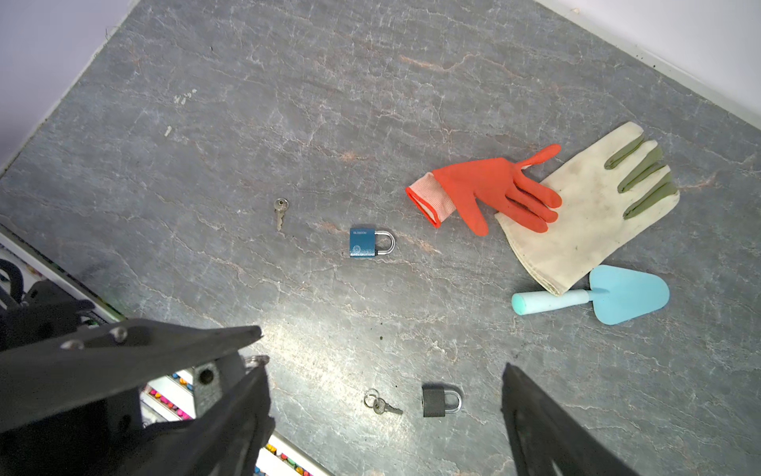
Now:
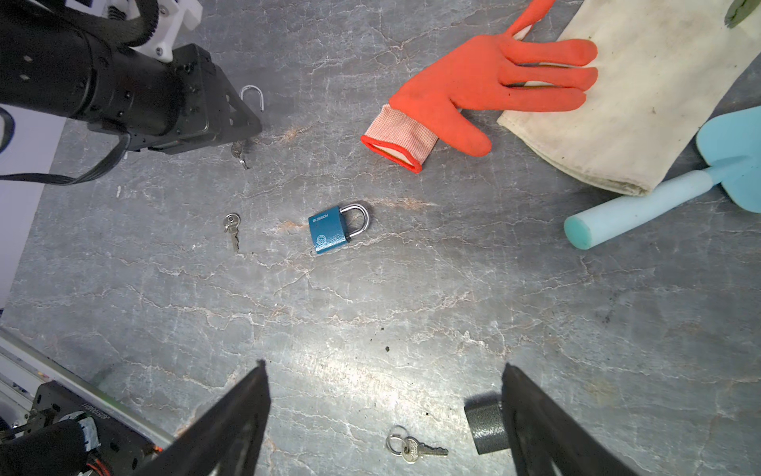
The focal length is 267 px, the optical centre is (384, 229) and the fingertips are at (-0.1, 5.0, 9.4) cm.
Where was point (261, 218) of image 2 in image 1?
[308, 211]
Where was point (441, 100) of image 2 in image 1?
[468, 190]
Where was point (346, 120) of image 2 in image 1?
[395, 166]
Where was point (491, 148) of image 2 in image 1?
[487, 232]
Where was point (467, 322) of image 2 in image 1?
[438, 335]
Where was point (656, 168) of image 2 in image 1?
[567, 282]
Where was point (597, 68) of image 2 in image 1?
[558, 212]
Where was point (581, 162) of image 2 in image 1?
[532, 262]
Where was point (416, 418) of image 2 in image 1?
[388, 387]
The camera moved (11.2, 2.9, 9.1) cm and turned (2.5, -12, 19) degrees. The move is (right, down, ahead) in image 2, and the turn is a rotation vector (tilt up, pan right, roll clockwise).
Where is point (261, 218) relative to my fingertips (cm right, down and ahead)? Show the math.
Match in image 1: (308, 211)
Lens distortion: small
Without the rotation = (308, 211) rotated by (-2.5, 12, -19) degrees = (365, 239)
Shift in x = 365 - 261 = 104 px
Pixels from centre = 365 - 384 = -19 px
Depth = (focal length * move right - pixels from centre * move ahead) / shift = (267 * 11.2 - (-19) * 9.1) / 104 = (2990.4 - (-172.9)) / 104 = 3163.3 / 104 = 30.4 cm
Right of the camera = (x - centre x) * depth / focal length = (261 - 384) * 30.4 / 267 = -14.0 cm
Down from the camera = (y - centre y) * depth / focal length = (218 - 229) * 30.4 / 267 = -1.3 cm
Offset = (right, down, depth) - fingertips = (-14.0, -1.3, 30.4) - (-0.1, 5.0, 9.4) = (-13.9, -6.3, 21.0) cm
Would the fingertips close on that exact spot? no
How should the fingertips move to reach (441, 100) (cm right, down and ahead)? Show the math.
Match in image 1: (468, 190)
Lens distortion: small
Without the rotation = (468, 190) rotated by (-2.5, 12, -19) degrees = (515, 162)
Shift in x = 515 - 441 = 74 px
Pixels from centre = 515 - 384 = 131 px
Depth = (focal length * move right - pixels from centre * move ahead) / shift = (267 * 11.2 - 131 * 9.1) / 74 = (2990.4 - 1192.1) / 74 = 1798.3 / 74 = 24.3 cm
Right of the camera ~ 5.1 cm
Down from the camera ~ -11.0 cm
Offset = (right, down, depth) - fingertips = (5.1, -11.0, 24.3) - (-0.1, 5.0, 9.4) = (5.2, -16.0, 14.9) cm
Would the fingertips close on that exact spot? no
